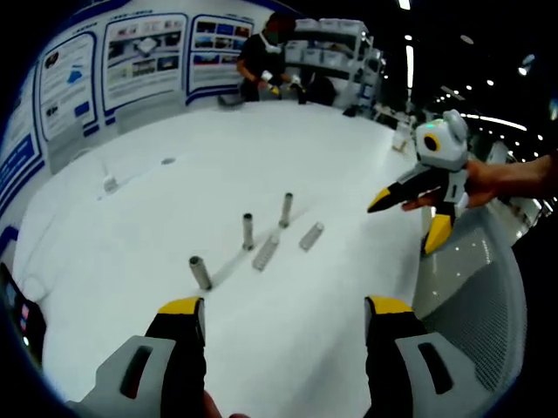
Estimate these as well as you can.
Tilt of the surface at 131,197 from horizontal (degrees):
0 deg
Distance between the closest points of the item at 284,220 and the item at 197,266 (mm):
134 millimetres
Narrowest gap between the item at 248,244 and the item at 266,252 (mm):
10 millimetres
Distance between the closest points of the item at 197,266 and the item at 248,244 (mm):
66 millimetres
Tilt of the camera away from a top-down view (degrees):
50 deg
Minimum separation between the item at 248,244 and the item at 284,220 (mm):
56 millimetres
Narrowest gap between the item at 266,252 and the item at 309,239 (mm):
29 millimetres
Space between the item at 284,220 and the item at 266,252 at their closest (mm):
20 millimetres
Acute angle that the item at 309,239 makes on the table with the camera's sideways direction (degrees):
53 deg
